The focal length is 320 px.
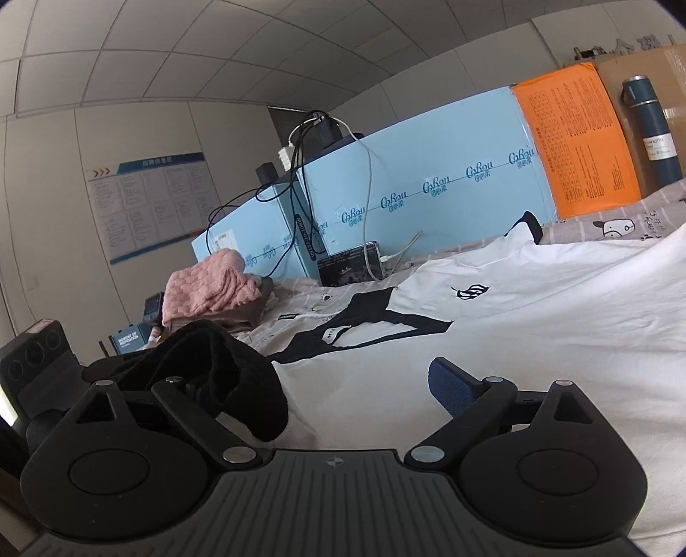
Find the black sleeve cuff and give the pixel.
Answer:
[227, 373]

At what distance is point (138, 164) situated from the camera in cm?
214.9

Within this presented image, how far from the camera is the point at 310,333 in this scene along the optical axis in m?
0.401

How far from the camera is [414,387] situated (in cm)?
19.9

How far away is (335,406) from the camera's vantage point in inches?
8.24

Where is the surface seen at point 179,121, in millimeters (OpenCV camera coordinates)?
(-1437, -1544, 2480)

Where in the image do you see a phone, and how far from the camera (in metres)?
(352, 268), 0.626 metres

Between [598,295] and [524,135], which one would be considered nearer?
[598,295]

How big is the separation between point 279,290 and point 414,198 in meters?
0.366

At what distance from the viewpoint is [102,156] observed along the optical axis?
189.6 cm

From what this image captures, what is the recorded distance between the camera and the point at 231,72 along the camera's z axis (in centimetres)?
243.2

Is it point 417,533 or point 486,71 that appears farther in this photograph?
point 486,71

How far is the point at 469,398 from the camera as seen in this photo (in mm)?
89

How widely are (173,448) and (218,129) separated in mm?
3400

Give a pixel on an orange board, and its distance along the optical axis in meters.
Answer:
(575, 142), 0.432 meters

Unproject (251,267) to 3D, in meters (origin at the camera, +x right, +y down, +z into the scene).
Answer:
(-0.220, -0.050, 0.861)

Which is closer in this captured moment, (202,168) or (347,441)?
(347,441)

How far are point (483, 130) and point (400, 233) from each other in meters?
0.259

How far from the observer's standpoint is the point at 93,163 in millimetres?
1834

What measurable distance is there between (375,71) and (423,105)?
2.573 feet
